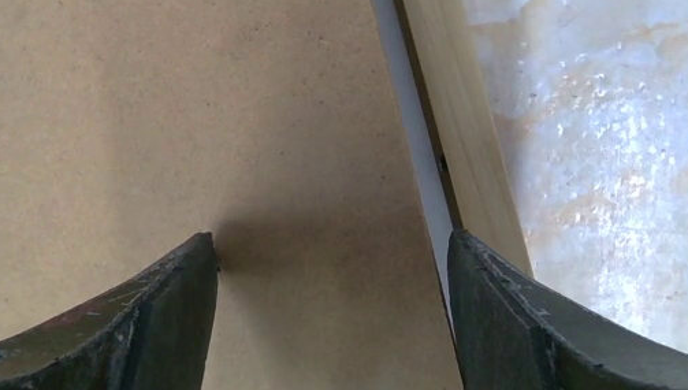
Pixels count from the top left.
What is the depth value of pixel column 405, row 26 (m)? Use a full sentence.
From the viewpoint of this photo, pixel column 405, row 26 is 0.169 m away.
Depth to pixel column 334, row 55, please. (in m) Use a full sentence.
Pixel column 334, row 55 is at a depth of 0.167 m.
Tell me if pixel column 101, row 67 is nearer to the camera than 0.4 m. Write 1 for yes and 0 for no.
1
distance camera pixel column 170, row 229
(in m) Use a full sentence.
Seen from the camera, pixel column 170, row 229 lies at a depth of 0.183 m.
Is pixel column 69, row 270 more than 0.1 m from where the picture was taken? Write 1 for yes and 0 for no.
1
